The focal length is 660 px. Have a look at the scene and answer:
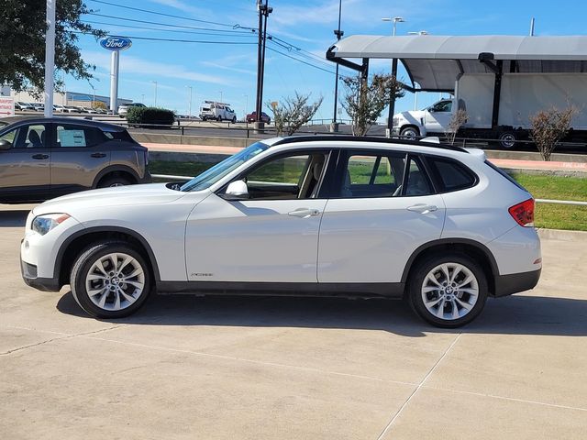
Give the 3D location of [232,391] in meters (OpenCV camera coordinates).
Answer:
(-0.40, 1.13, 4.32)

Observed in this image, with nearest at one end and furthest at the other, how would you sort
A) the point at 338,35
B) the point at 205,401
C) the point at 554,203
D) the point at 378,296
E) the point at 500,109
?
the point at 205,401 → the point at 378,296 → the point at 554,203 → the point at 500,109 → the point at 338,35

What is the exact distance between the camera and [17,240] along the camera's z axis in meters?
9.30

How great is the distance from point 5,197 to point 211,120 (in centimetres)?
5495

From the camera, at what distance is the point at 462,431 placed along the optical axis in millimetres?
3893

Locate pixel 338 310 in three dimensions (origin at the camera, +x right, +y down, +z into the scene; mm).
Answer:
(445, 886, 6473)

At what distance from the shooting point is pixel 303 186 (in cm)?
618

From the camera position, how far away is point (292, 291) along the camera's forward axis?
19.0 feet

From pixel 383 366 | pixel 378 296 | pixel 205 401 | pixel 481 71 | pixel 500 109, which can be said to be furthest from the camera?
pixel 481 71

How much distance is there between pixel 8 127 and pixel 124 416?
8.04 meters

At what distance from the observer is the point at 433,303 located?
232 inches

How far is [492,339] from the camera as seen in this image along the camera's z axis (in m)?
5.74

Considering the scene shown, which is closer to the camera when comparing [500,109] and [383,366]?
[383,366]

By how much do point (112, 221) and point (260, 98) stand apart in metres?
35.1

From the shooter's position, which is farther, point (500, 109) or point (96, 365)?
point (500, 109)

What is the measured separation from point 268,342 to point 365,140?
6.78 ft

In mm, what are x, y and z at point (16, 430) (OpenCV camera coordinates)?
(-1543, 1171, 3672)

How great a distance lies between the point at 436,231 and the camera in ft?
18.9

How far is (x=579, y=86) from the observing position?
30.6 meters

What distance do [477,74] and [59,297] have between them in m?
28.9

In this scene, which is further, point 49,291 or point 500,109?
point 500,109

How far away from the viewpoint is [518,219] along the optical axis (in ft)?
19.3

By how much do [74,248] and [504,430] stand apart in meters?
3.85
